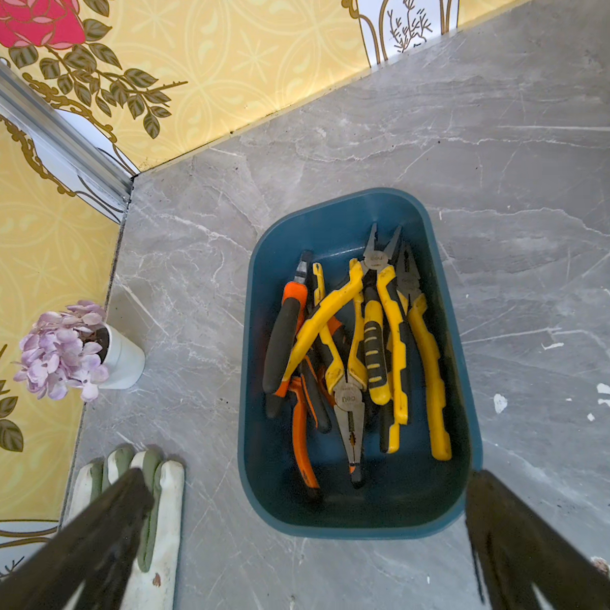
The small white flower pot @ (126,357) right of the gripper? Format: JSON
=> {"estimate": false}
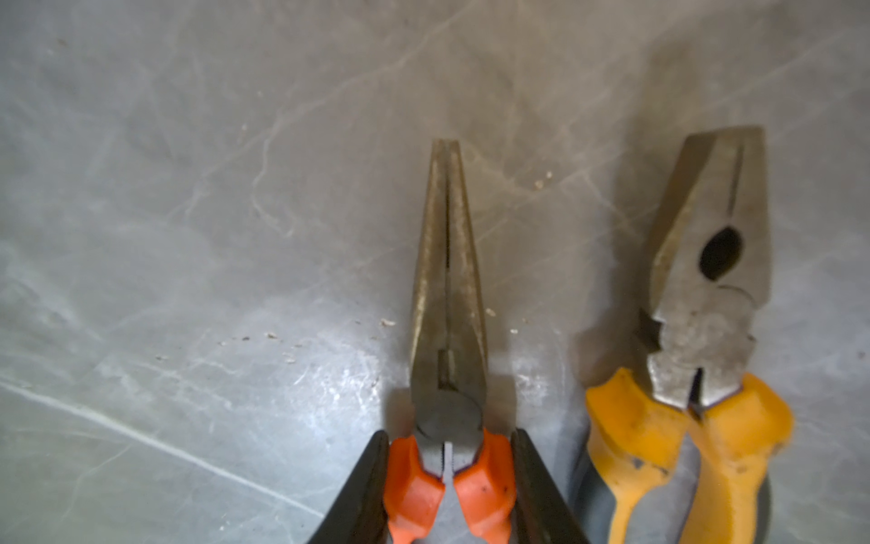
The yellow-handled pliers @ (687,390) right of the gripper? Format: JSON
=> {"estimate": true}
